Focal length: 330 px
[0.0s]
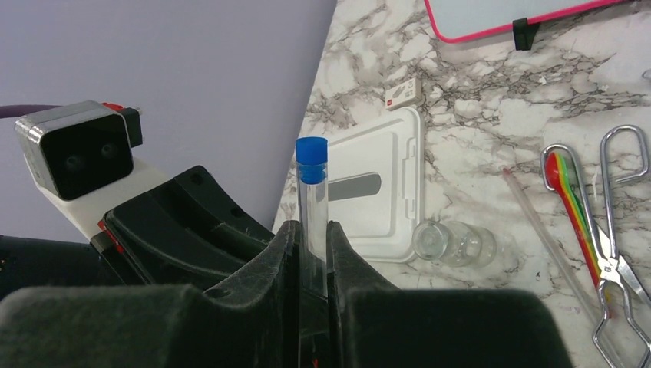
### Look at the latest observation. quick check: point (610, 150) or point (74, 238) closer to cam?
Of the two, point (610, 150) and point (74, 238), the one nearest the camera is point (610, 150).

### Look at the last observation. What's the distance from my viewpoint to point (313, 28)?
Along the camera's viewing axis, point (313, 28) is 0.741 metres out.

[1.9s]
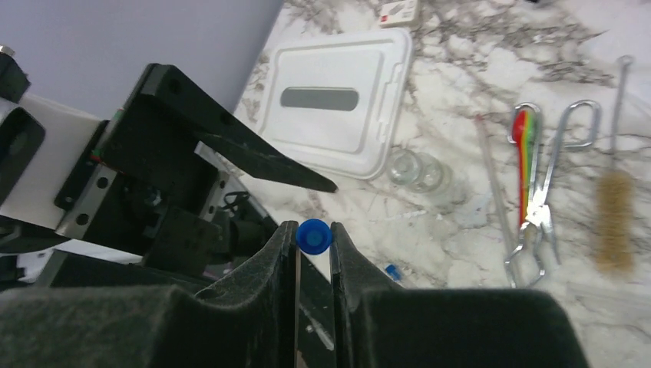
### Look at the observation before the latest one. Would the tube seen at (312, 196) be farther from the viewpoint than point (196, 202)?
No

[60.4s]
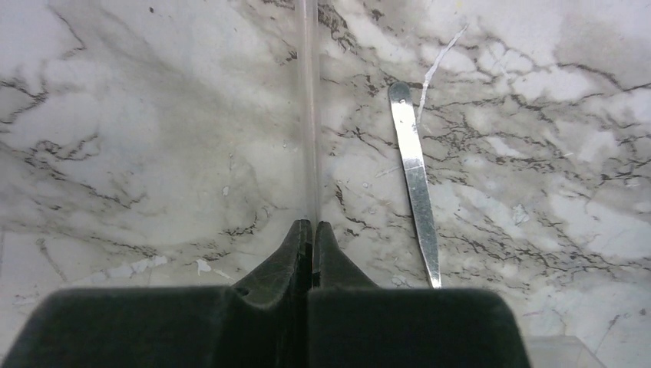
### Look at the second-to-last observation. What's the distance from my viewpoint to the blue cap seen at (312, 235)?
From the lens, the blue cap seen at (312, 235) is about 0.122 metres away.

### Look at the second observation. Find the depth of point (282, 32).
Seen from the camera, point (282, 32) lies at a depth of 0.631 metres.

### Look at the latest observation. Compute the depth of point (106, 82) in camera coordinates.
Point (106, 82) is at a depth of 0.135 metres.

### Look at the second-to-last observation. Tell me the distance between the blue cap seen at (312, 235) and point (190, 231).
Going straight from the blue cap seen at (312, 235) to point (190, 231) covers 0.121 metres.

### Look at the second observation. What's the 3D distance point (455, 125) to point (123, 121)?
A straight line from point (455, 125) to point (123, 121) would be 0.353 metres long.

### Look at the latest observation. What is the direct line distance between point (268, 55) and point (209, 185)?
In the real scene, point (268, 55) and point (209, 185) are separated by 0.063 metres, point to point.

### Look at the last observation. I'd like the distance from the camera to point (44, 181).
Looking through the camera, point (44, 181) is about 0.149 metres away.

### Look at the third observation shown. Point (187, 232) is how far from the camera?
Seen from the camera, point (187, 232) lies at a depth of 0.161 metres.

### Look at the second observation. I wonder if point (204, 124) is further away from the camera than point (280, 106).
No

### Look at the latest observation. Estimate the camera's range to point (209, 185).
Judging by eye, point (209, 185) is 0.153 metres from the camera.

